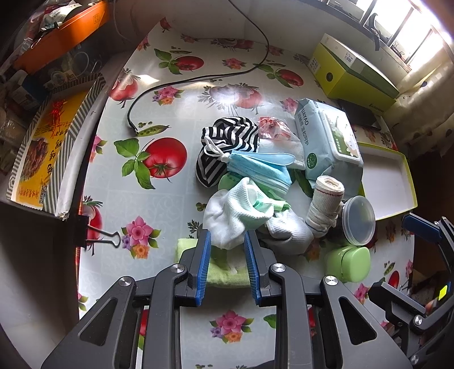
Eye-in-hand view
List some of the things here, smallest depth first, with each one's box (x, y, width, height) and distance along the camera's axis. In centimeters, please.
green plastic container: [325, 245, 46, 37], 16.7 cm
white sock: [258, 209, 56, 46], 17.5 cm
white sock: [203, 177, 71, 73], 18.1 cm
green towel: [175, 238, 75, 50], 18.2 cm
clear plastic lid container: [342, 196, 33, 50], 18.7 cm
rolled white bandage: [305, 176, 39, 62], 18.8 cm
black binder clip: [74, 215, 47, 40], 19.9 cm
blue face mask: [205, 136, 90, 60], 20.0 cm
black white striped cloth: [196, 117, 62, 70], 20.9 cm
wet wipes package: [295, 98, 68, 102], 21.5 cm
yellow green box: [308, 43, 88, 72], 29.0 cm

